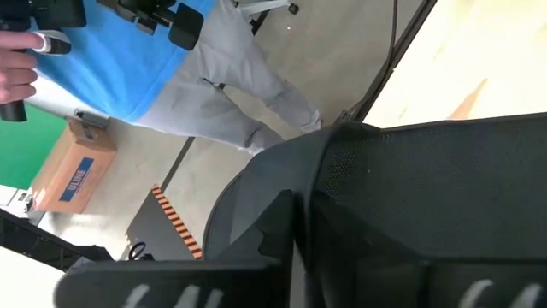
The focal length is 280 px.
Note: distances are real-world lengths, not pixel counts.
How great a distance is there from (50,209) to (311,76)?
281.1 cm

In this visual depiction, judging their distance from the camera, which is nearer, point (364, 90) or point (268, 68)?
point (268, 68)

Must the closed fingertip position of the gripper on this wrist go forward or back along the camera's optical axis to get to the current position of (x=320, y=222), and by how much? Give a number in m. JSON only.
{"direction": "back", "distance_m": 0.024}

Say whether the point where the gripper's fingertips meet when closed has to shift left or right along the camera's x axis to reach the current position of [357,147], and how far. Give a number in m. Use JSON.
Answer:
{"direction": "right", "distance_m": 0.025}

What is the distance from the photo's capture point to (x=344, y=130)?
120 millimetres

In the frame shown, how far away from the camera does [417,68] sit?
425mm

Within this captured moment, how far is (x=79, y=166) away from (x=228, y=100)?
237.0 cm

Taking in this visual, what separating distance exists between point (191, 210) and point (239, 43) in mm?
1391

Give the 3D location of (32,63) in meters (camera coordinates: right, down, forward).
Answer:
(-0.333, -0.122, 0.371)

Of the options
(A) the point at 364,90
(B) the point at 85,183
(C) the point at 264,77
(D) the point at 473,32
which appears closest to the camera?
(D) the point at 473,32

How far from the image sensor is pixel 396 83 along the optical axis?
438 millimetres

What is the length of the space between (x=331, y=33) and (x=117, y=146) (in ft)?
7.42

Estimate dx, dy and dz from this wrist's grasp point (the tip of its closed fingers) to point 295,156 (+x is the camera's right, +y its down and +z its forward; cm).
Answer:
(-0.3, -1.7, 0.7)

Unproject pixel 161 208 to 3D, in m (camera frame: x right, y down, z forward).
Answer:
(-0.849, 0.395, 2.014)

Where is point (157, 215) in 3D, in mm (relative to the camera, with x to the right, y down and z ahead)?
(-883, 447, 2020)

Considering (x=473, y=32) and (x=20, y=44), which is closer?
(x=20, y=44)

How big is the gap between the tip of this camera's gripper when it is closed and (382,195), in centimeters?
3.8

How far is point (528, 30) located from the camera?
1.175 feet

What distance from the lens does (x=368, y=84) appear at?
1.39 meters

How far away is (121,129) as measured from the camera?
272.7 cm

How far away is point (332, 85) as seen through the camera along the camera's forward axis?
1.51 meters

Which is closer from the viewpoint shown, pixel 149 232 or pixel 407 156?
pixel 407 156

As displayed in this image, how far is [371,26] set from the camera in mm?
1476

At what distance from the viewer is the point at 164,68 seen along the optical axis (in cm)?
58.4

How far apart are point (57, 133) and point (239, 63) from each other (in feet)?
8.70

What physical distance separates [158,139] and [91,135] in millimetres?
805

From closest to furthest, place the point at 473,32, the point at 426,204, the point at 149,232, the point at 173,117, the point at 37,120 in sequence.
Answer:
the point at 426,204 → the point at 473,32 → the point at 173,117 → the point at 149,232 → the point at 37,120
